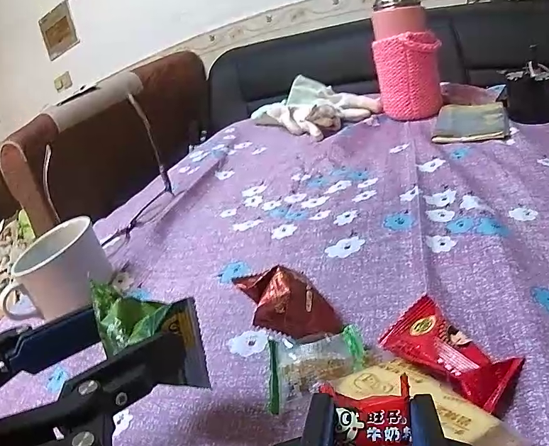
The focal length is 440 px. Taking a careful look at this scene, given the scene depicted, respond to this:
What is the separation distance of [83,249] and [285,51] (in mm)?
1446

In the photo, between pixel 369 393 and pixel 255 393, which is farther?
pixel 255 393

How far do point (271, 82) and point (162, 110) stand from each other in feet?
1.435

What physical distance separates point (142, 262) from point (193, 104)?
150.9 centimetres

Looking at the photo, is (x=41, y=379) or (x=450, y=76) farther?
(x=450, y=76)

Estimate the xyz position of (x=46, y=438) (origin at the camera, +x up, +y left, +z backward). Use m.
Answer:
(-0.061, 0.074, -0.110)

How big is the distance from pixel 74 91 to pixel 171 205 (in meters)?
2.307

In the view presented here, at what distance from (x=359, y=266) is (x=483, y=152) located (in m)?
0.201

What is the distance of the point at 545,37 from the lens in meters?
1.126

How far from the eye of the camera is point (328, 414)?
0.102 metres

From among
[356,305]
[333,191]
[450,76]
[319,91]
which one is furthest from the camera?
[450,76]

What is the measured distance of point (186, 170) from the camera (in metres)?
0.593

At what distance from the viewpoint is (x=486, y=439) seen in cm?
12.9

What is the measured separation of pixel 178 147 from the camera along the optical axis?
1.727 metres

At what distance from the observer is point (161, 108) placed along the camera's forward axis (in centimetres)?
166.4

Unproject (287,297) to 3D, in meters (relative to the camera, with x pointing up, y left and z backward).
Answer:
(-0.038, -0.007, -0.223)

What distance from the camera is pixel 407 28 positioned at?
0.478 metres

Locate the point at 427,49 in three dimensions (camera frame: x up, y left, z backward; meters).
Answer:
(0.219, -0.174, -0.481)

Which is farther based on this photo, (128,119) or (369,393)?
(128,119)

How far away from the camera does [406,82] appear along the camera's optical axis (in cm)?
50.5

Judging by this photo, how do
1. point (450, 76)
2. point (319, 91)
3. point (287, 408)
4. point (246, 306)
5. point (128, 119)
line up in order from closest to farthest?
point (287, 408) → point (246, 306) → point (319, 91) → point (450, 76) → point (128, 119)

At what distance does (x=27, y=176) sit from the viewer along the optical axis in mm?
1232

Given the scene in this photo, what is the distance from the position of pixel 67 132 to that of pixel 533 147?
4.431 feet
